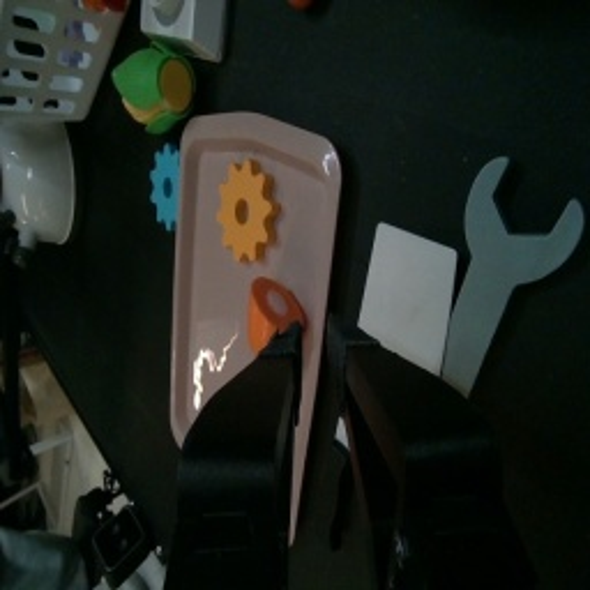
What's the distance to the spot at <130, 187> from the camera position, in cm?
~35.9 cm.
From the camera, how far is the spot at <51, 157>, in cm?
~39.2 cm.
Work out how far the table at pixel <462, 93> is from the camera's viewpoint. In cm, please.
~16.2 cm.
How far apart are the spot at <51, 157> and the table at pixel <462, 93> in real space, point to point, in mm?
~415 mm.
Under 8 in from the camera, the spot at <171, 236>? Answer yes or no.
No.
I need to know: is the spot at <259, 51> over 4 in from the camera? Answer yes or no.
Yes.
